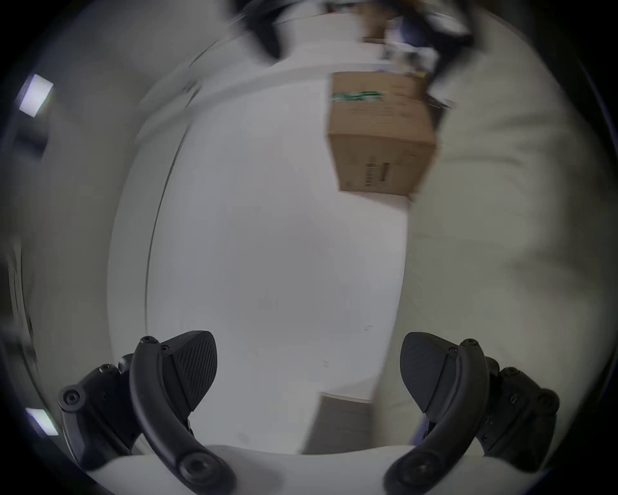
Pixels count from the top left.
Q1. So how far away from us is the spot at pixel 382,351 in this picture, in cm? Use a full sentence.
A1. The camera is separated from the spot at pixel 382,351 by 107.1 centimeters.

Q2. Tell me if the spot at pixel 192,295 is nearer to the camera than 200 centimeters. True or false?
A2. True.

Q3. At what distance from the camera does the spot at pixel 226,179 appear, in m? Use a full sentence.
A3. The spot at pixel 226,179 is at a depth of 1.505 meters.

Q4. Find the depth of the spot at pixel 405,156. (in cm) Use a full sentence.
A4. In camera coordinates, the spot at pixel 405,156 has a depth of 72.1 centimeters.

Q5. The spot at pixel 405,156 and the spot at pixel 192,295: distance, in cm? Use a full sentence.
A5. A straight line from the spot at pixel 405,156 to the spot at pixel 192,295 would be 193.0 centimeters long.

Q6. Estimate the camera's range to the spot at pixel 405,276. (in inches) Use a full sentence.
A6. In camera coordinates, the spot at pixel 405,276 has a depth of 38.9 inches.

